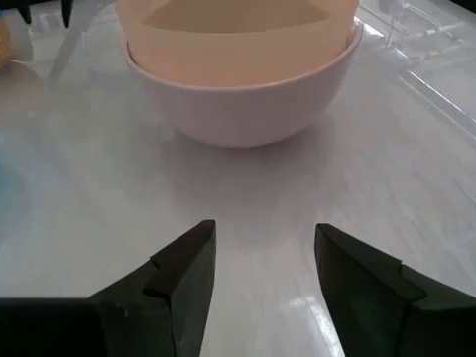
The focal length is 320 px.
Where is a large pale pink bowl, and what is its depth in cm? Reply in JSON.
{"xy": [244, 109], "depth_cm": 20.8}
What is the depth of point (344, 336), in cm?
8.3
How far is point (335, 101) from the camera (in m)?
0.322
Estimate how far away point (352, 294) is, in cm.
7.8
